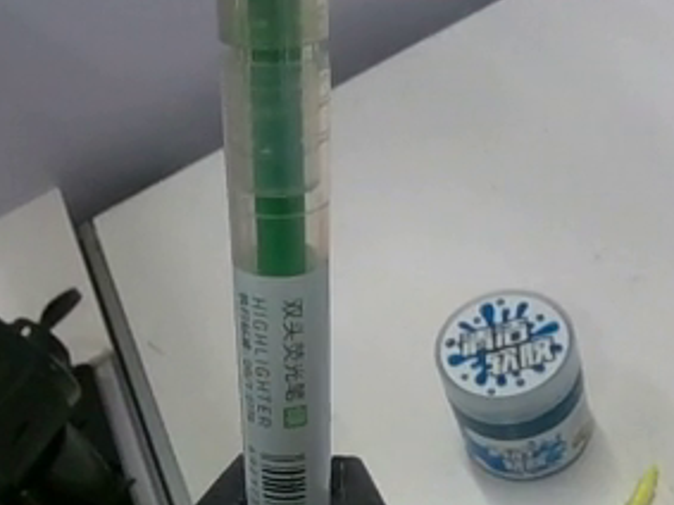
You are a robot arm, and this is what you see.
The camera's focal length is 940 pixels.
The blue-white cylinder at (508, 351) measures 6 cm across.
The camera is separated from the blue-white cylinder at (508, 351) by 42 cm.
In the real world, the longest dimension of the blue-white cylinder at (508, 351) is about 9 cm.
